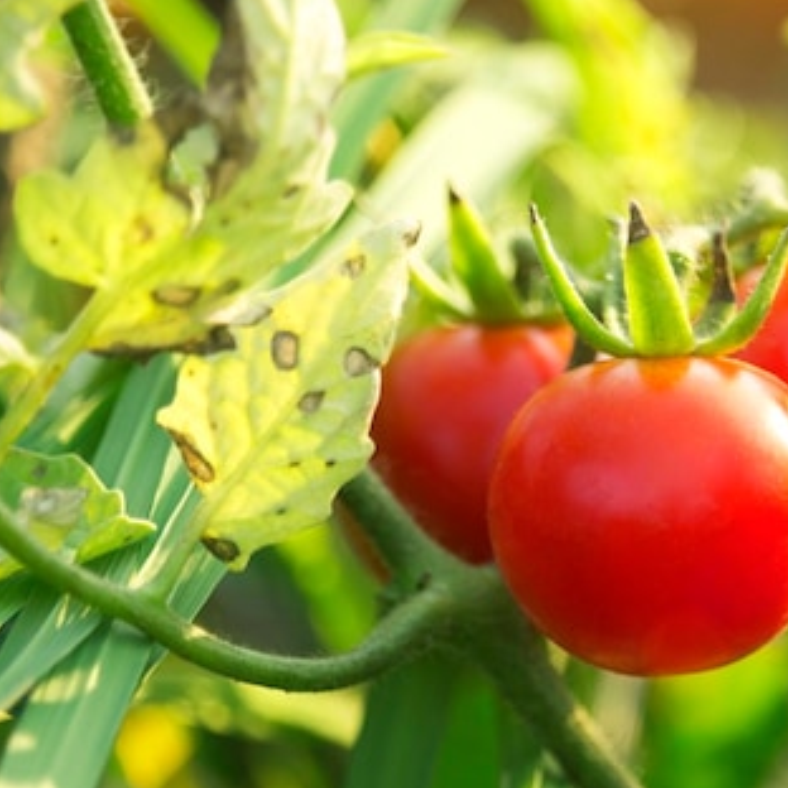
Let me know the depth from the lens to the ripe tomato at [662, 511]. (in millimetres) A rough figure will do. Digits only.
276
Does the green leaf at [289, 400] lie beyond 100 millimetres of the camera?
Yes.
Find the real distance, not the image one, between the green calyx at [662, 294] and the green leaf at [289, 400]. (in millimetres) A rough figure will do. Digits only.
40
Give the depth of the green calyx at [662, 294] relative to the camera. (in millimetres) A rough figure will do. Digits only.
280
